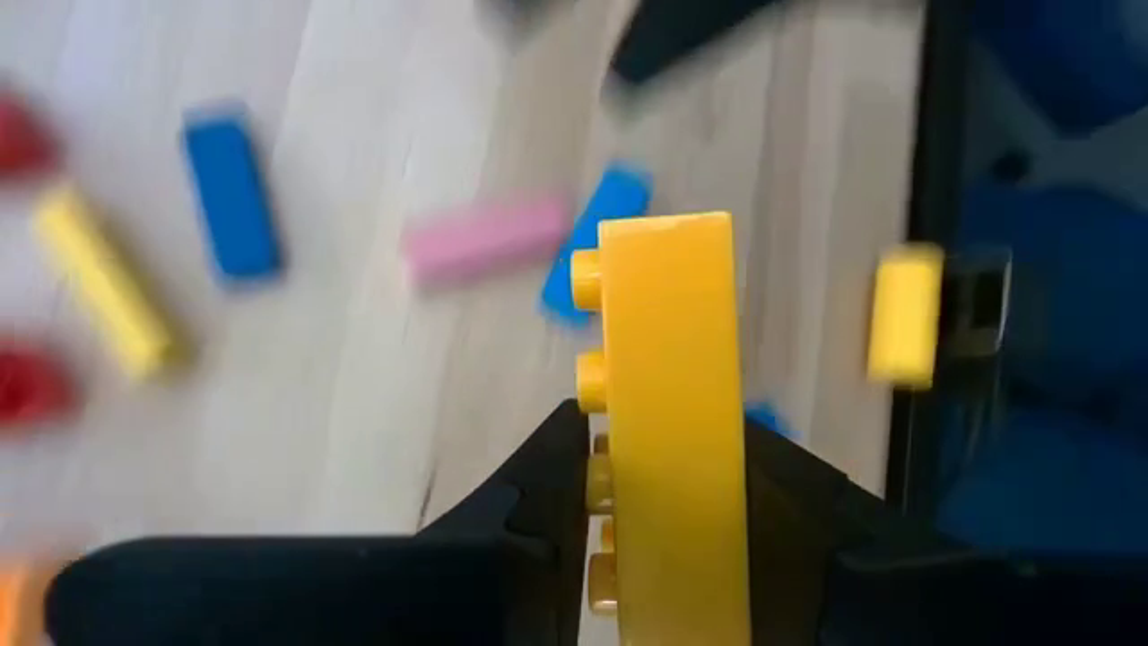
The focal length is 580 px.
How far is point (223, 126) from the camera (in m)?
0.24
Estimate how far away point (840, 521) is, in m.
0.06
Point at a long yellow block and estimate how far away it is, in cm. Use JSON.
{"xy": [133, 325], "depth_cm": 22.1}
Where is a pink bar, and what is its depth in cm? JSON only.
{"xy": [485, 239], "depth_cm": 26.1}
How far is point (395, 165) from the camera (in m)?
0.27
